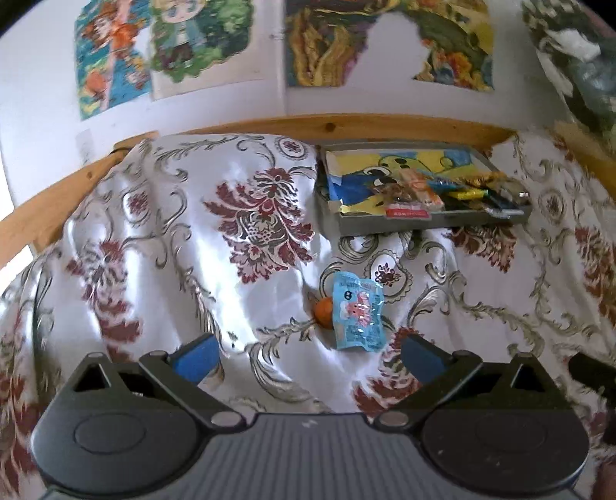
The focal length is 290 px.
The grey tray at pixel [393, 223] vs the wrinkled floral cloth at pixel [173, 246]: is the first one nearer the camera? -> no
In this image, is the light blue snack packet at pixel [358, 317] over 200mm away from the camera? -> yes
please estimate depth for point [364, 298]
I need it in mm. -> Estimated at 314mm.
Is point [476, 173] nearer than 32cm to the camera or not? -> no
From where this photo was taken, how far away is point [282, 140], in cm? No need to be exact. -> Approximately 47cm.
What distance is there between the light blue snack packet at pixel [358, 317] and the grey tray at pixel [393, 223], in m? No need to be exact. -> The distance is about 0.16m.
